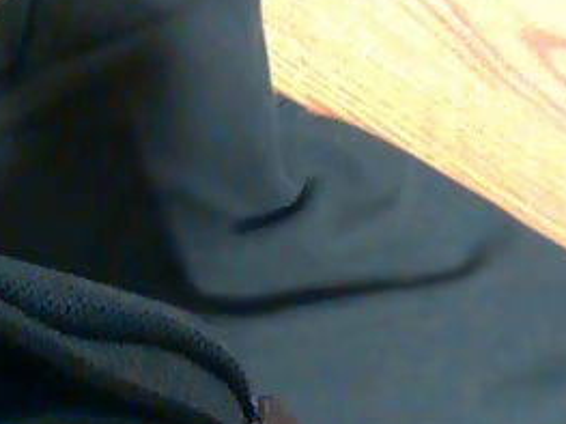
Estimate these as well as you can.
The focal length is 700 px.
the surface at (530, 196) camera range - 0.44 meters
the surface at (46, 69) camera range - 0.26 meters
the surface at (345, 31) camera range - 0.38 meters
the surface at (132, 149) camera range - 0.27 meters
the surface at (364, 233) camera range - 0.34 meters
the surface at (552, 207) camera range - 0.45 meters
